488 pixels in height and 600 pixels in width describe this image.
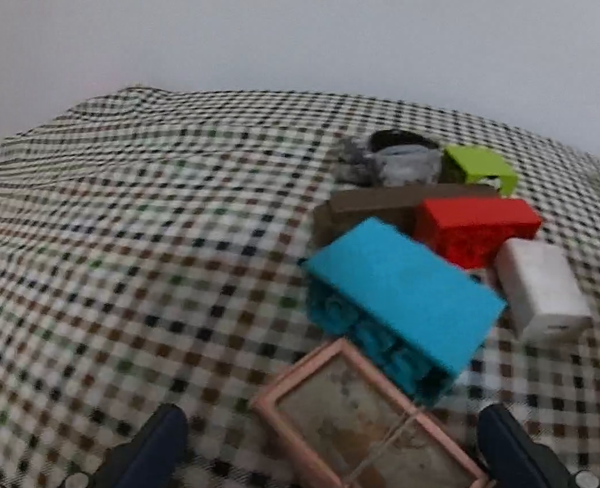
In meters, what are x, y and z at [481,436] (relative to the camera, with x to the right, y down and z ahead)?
(0.056, 0.058, 0.086)

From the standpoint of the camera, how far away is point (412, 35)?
0.299m

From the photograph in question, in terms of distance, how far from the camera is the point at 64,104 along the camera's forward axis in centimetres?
42.7

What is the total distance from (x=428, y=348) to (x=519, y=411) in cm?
5.7

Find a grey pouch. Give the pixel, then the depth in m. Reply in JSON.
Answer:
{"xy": [394, 163], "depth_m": 0.182}

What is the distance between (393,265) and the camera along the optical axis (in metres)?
0.120

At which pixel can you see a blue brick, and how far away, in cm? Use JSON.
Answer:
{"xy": [403, 300], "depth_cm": 10.9}

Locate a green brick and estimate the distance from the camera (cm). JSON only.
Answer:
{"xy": [480, 169], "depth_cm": 17.5}

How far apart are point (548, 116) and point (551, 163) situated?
9.2 centimetres

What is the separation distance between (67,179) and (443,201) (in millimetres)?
278

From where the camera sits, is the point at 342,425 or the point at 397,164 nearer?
the point at 342,425

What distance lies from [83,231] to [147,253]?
6.3 centimetres

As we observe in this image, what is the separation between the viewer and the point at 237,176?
0.738ft

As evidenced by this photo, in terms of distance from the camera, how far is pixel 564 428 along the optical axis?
3.76 inches

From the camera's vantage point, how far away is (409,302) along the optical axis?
0.108 meters

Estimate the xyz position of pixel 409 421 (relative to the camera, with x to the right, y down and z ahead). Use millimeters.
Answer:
(32, 51, 90)

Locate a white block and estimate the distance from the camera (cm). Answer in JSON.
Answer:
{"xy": [543, 286], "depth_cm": 12.4}

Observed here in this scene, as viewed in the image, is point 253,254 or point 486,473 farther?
point 253,254

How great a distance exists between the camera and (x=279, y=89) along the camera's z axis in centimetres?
37.2

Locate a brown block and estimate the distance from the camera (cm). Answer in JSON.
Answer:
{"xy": [369, 206], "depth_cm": 15.7}

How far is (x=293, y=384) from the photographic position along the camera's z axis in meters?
0.102

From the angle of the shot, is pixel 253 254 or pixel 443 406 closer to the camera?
pixel 443 406

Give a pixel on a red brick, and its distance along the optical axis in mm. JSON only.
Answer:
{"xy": [477, 223], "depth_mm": 138}
